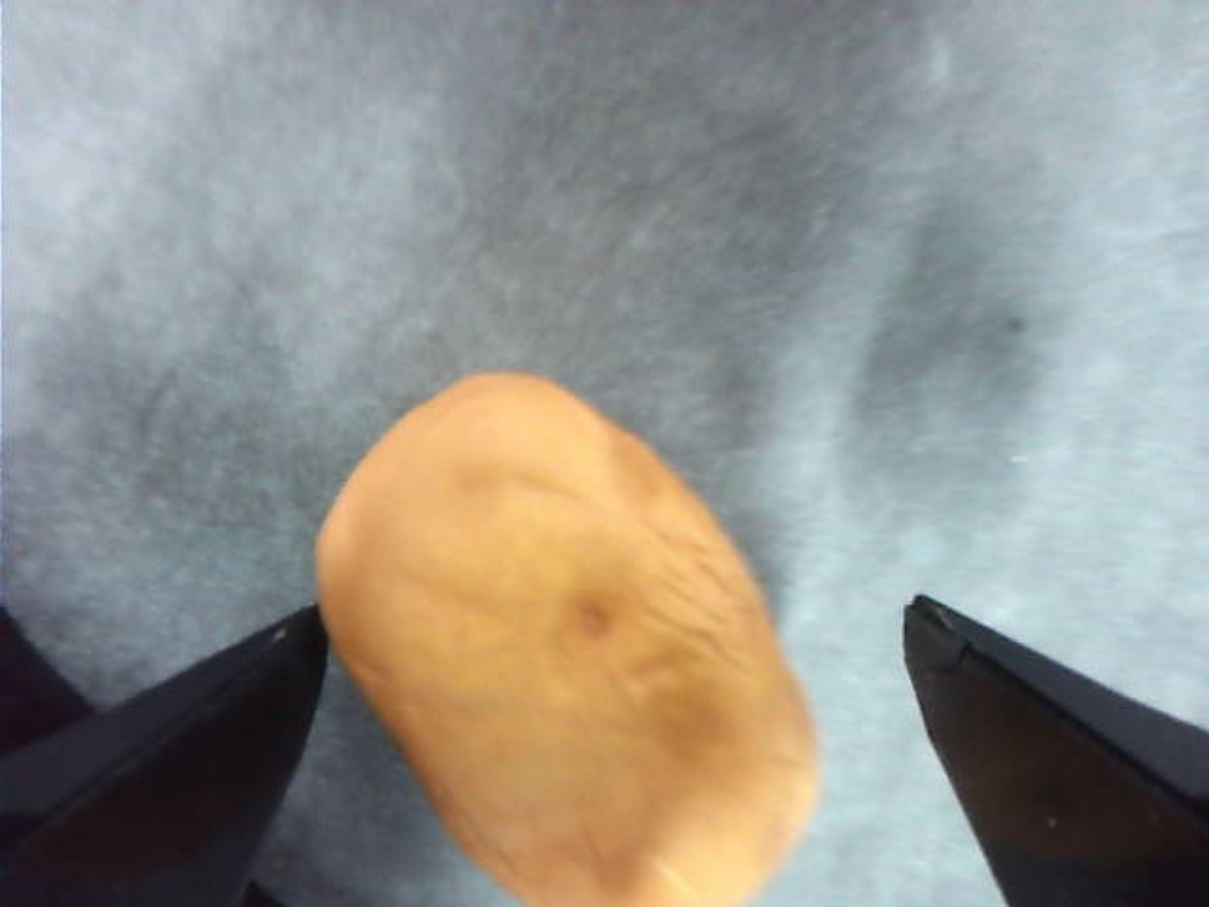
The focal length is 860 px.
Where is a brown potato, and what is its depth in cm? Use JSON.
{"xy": [548, 622], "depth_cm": 11.1}
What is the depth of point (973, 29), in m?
0.188
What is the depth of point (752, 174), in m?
0.175
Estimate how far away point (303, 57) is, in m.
0.150
